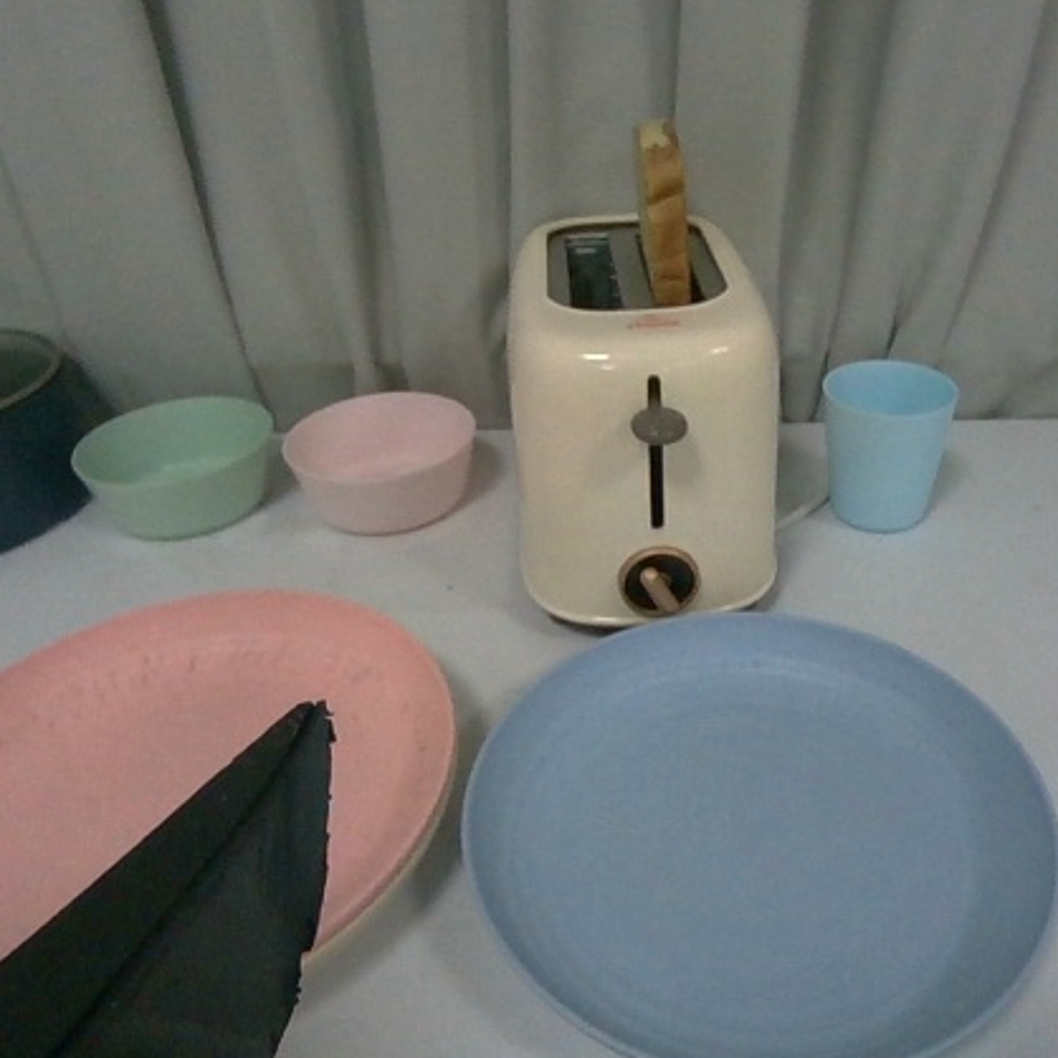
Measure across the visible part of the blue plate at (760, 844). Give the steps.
Actual span ≈ 22.0 cm
Edge pixels: (464, 846), (1056, 846)
Span in the image = 1056 - 464 = 592 px
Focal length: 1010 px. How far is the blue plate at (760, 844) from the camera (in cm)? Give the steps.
Depth = focal length * actual span / span in the image = 1010 * 22.0 / 592 = 37.5 cm
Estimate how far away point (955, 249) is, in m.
0.631
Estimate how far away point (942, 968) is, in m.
0.349
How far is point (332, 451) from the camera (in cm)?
66.1
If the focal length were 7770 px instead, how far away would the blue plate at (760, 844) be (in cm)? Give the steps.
Depth = focal length * actual span / span in the image = 7770 * 22.0 / 592 = 288.8 cm
